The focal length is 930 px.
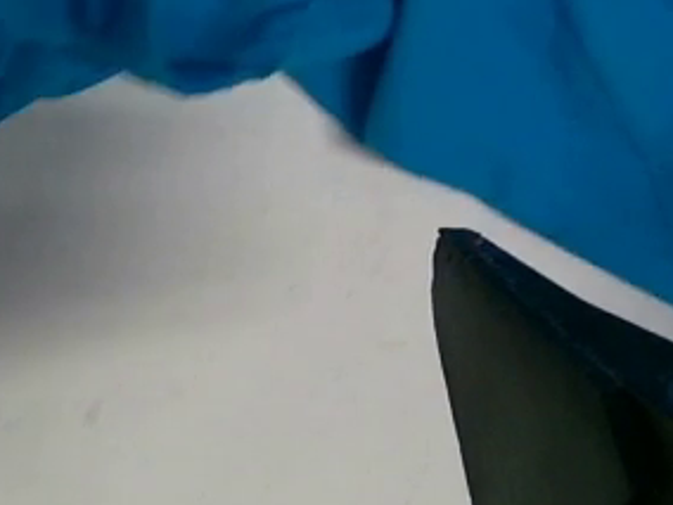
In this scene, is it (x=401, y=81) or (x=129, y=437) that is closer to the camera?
(x=401, y=81)

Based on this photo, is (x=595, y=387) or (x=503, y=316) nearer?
(x=595, y=387)

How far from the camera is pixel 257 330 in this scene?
288 mm

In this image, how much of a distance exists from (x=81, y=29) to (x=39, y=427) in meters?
0.13

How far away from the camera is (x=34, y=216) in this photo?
23.0 centimetres

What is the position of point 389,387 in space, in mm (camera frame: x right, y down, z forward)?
(17, 45, 331)

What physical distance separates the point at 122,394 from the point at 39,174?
0.259 feet

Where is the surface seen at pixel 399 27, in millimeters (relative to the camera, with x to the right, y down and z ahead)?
(15, -56, 228)

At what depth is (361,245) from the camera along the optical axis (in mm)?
292

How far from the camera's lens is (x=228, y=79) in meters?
0.20

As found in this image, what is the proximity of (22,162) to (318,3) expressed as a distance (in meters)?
0.08

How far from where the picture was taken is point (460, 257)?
134mm

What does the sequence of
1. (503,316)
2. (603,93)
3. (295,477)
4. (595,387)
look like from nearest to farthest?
(595,387), (503,316), (603,93), (295,477)

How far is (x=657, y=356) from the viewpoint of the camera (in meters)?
0.10

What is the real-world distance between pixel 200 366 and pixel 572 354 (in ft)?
0.66

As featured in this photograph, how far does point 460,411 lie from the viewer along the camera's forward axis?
138mm

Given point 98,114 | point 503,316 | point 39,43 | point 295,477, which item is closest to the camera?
point 503,316

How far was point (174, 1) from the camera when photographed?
0.622 feet

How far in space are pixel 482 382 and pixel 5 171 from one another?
14.1 centimetres

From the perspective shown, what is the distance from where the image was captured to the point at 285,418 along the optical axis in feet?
1.03

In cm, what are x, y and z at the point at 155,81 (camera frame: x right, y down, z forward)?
(-3.8, -3.6, 19.2)

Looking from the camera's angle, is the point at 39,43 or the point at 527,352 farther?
the point at 39,43

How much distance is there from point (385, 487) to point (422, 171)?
13.9 centimetres
